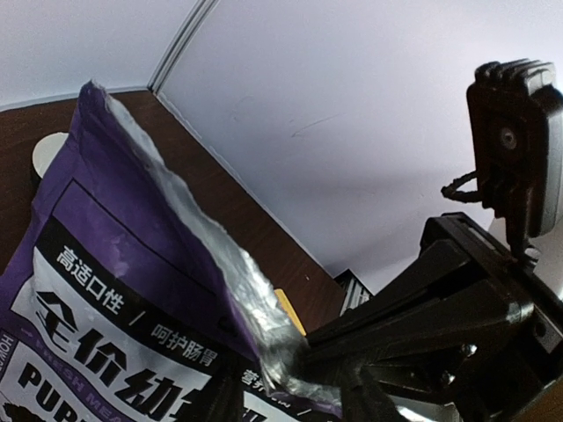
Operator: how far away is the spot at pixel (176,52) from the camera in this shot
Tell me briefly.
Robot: About 63.2 cm.
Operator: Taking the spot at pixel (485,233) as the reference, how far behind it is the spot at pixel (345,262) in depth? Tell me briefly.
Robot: It's 59.0 cm farther away.
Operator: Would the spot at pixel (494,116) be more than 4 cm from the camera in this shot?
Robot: yes
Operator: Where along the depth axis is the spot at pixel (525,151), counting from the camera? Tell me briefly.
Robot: Depth: 6.6 cm.
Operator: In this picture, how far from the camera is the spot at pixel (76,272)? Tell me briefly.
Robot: Around 9.7 cm.
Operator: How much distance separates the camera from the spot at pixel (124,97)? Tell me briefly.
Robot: The camera is 57.0 cm from the spot at pixel (124,97).
